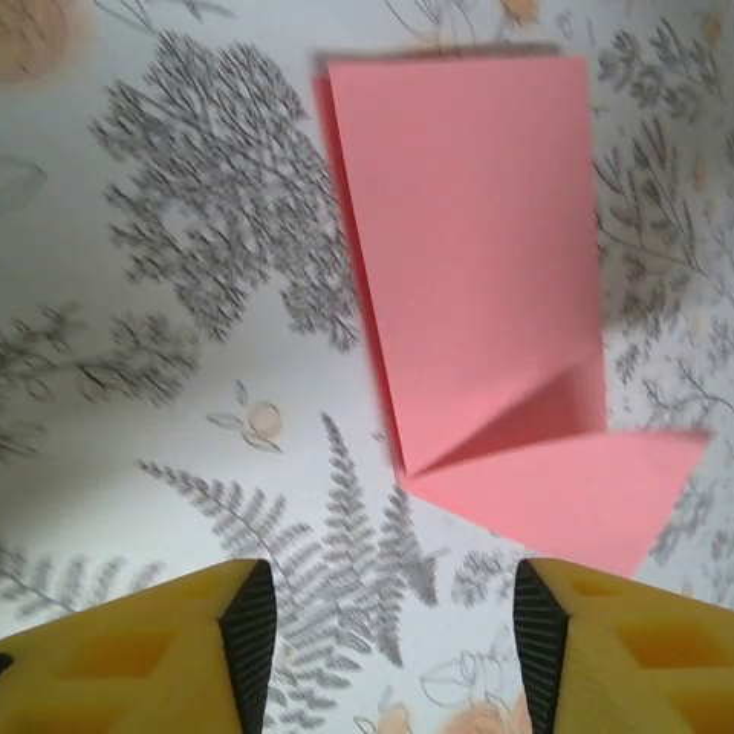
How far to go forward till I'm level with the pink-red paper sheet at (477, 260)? about 4.0 inches
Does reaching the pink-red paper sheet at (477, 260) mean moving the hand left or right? right
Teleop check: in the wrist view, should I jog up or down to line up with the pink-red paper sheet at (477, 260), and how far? up by 0.9 inches
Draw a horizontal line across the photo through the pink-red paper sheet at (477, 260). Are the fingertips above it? no
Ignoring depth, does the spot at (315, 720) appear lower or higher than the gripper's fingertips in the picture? lower
